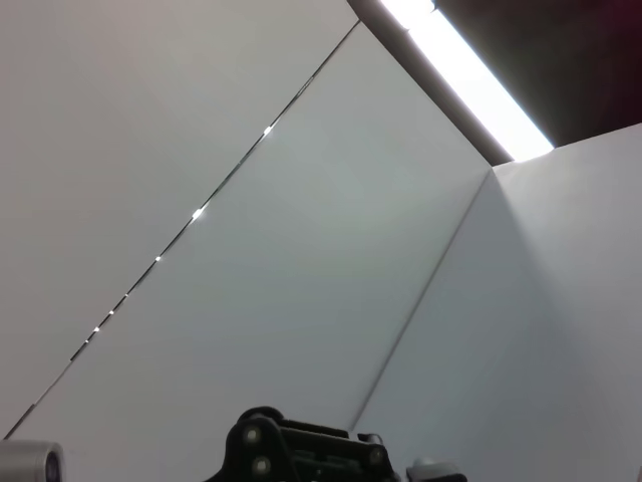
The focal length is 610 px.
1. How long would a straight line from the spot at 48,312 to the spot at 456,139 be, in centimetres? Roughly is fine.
72 centimetres
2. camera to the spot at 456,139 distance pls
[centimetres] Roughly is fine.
108 centimetres
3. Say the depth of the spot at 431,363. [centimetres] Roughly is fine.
84 centimetres
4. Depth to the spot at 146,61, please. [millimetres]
787 millimetres
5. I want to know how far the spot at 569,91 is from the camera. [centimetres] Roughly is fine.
263 centimetres
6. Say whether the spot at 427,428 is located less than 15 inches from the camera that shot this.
no
